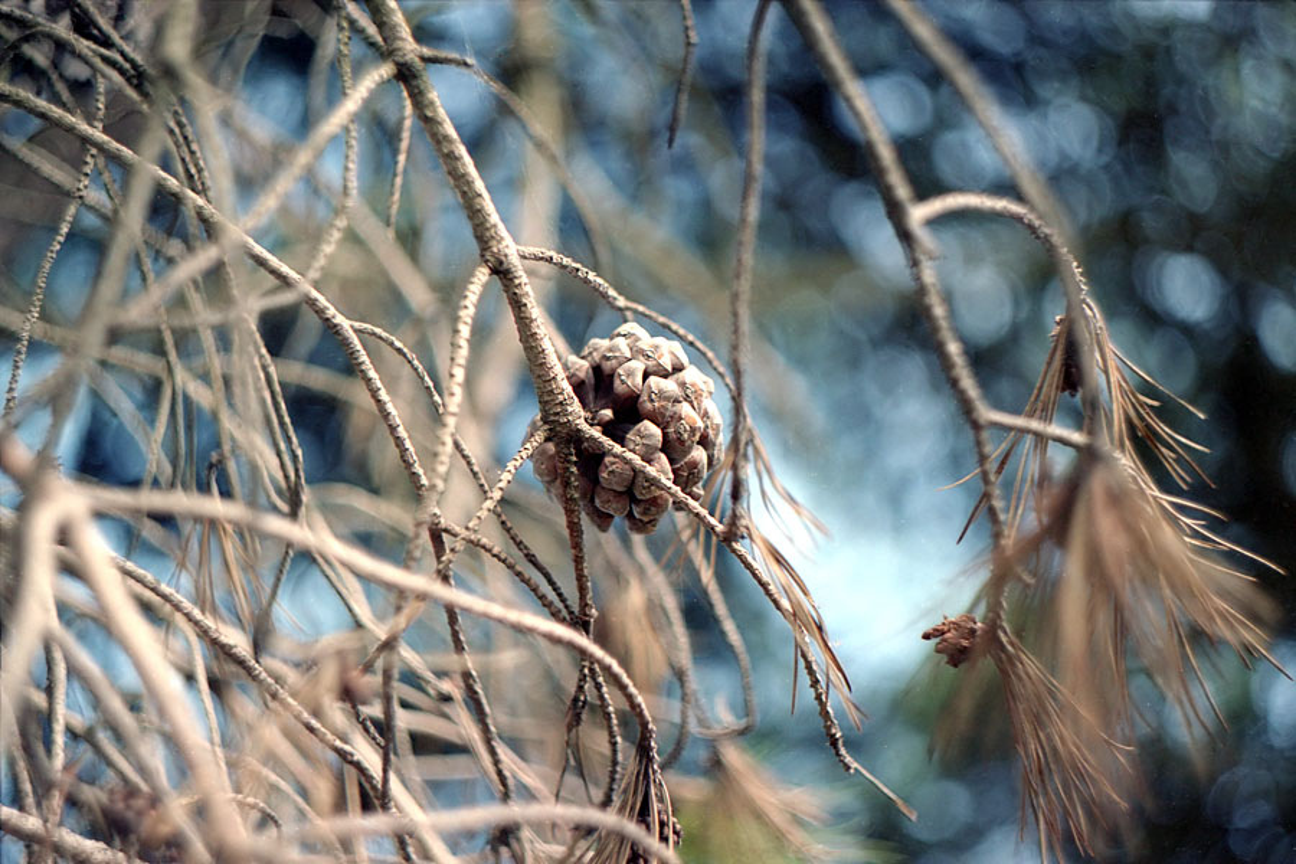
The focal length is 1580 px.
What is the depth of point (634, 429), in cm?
41.9
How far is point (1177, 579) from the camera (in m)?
0.336
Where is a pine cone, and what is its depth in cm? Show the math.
Location: (640, 424)
Opposite edges: (609, 527), (655, 337)
Size in the image = √((655 − 609)² + (527 − 337)²) = 195 px
Physical size ≈ 5.3 cm
Depth = focal length × physical size ÷ size in the image = 1580 × 5.3 ÷ 195 = 42.9 cm
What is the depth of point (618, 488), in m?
0.414
